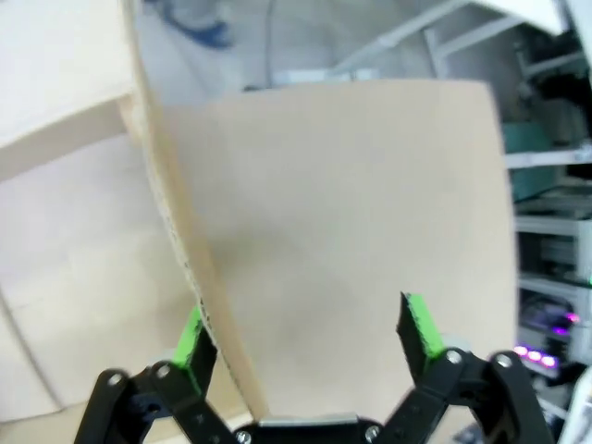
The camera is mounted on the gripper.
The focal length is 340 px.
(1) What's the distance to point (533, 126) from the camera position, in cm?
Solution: 145.1
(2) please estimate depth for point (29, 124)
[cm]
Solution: 17.2
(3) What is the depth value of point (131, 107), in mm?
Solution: 192
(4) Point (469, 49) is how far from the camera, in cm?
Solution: 145.0
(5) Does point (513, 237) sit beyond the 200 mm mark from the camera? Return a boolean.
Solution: True
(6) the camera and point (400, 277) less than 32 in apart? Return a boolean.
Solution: True
